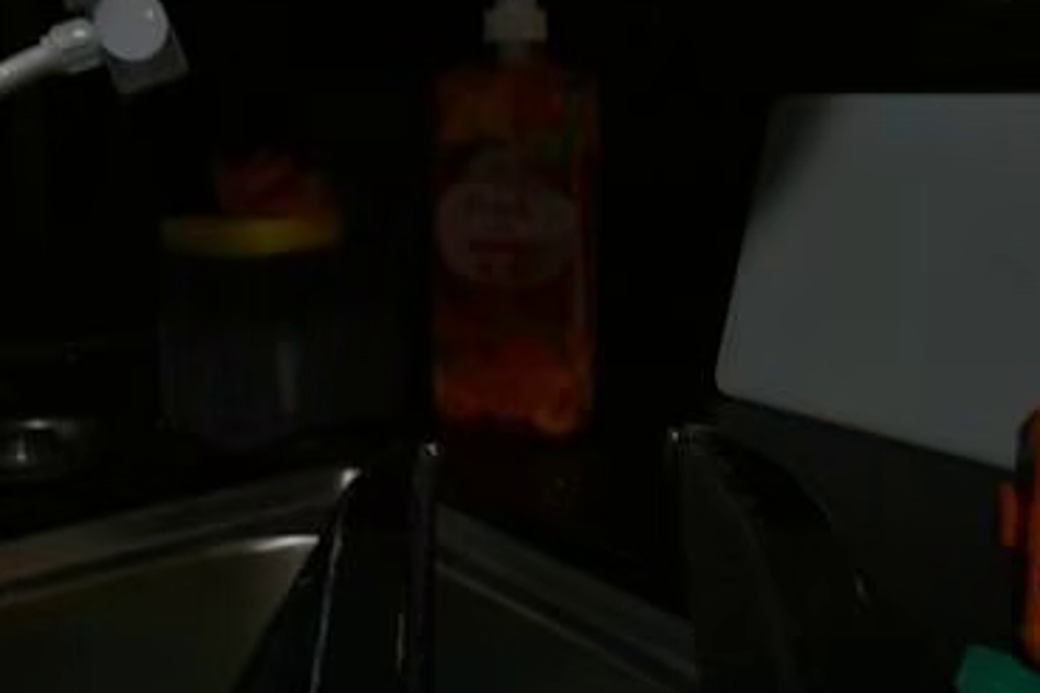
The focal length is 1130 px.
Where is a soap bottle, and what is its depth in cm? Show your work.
Location: (515, 120)
Opposite edges: (437, 179), (593, 181)
Apparent size = sqrt((593 - 437)^2 + (181 - 179)^2) = 156 px
Actual size ≈ 8.7 cm
Depth = focal length * actual size / apparent size = 1130 * 8.7 / 156 = 63.0 cm
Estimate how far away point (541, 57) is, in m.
0.629
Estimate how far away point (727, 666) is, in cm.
8.4
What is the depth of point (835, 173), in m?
0.685
